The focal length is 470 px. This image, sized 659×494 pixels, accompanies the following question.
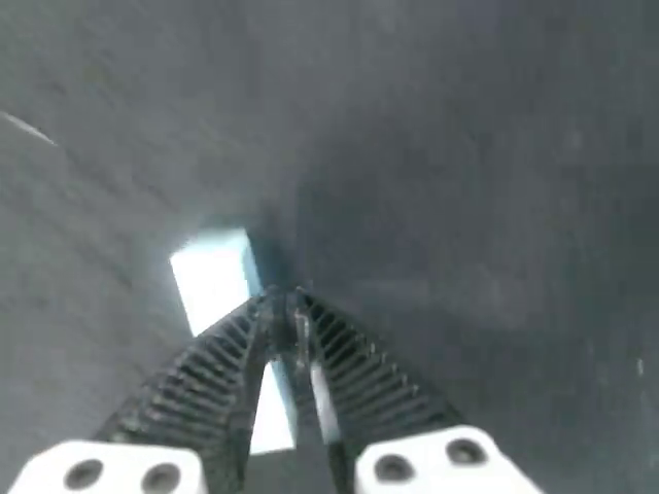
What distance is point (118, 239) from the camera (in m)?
0.134

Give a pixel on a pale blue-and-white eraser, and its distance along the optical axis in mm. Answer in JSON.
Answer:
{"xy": [211, 276], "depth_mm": 132}

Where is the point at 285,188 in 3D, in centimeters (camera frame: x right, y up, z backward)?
(-1.0, 1.4, -12.9)

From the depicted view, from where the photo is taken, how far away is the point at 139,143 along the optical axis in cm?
12.3

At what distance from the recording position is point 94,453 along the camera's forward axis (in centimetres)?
7.5

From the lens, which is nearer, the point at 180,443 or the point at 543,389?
the point at 180,443

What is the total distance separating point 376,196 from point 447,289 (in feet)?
0.122

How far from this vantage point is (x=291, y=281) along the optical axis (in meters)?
0.140

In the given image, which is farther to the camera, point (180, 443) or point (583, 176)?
point (583, 176)

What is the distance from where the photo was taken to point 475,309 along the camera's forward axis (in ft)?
0.470

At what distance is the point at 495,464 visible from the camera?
0.247 feet

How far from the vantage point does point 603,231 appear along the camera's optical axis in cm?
13.5

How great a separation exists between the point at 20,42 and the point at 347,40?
0.266 ft

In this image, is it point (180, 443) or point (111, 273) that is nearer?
point (180, 443)

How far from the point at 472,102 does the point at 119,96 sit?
0.091 metres

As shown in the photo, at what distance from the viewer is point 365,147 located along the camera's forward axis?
0.125 metres

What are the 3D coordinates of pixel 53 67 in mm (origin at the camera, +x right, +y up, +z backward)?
(-69, 44, -119)

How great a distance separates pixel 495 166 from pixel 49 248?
0.420ft
